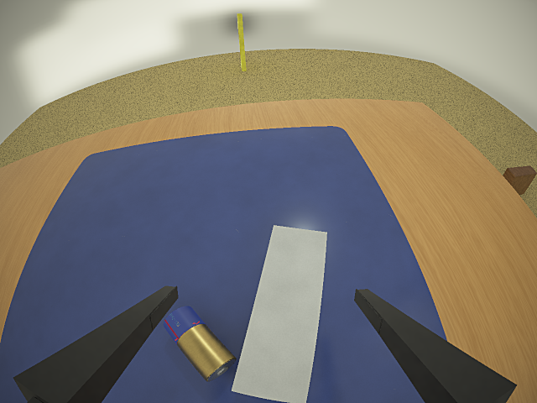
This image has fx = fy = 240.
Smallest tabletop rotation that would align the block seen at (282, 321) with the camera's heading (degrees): 14
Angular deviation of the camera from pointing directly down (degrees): 44
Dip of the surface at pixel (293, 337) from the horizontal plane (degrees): 0
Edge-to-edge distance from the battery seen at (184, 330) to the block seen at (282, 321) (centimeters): 0.4
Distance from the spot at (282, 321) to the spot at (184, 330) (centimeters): 6.4
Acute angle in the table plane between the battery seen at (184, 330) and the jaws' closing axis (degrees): 45
